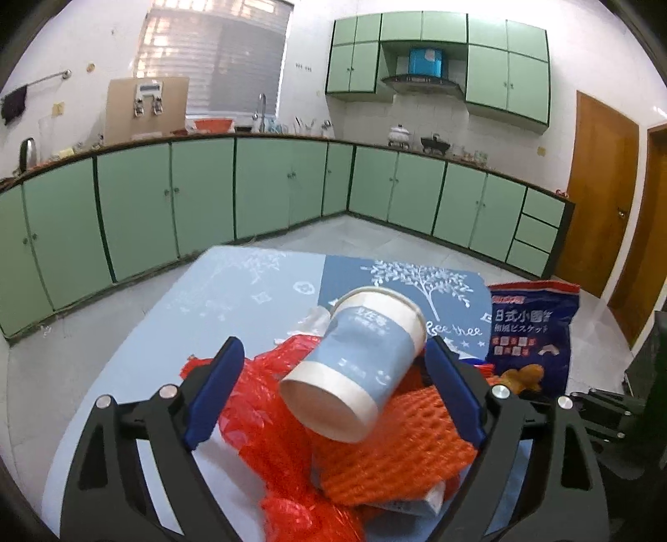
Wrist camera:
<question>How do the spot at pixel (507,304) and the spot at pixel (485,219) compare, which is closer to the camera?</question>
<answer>The spot at pixel (507,304)</answer>
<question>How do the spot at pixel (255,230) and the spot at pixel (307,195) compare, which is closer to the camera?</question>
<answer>The spot at pixel (255,230)</answer>
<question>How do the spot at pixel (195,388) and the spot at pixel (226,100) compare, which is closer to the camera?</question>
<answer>The spot at pixel (195,388)</answer>
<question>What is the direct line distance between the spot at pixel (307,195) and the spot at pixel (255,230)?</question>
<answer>2 feet</answer>
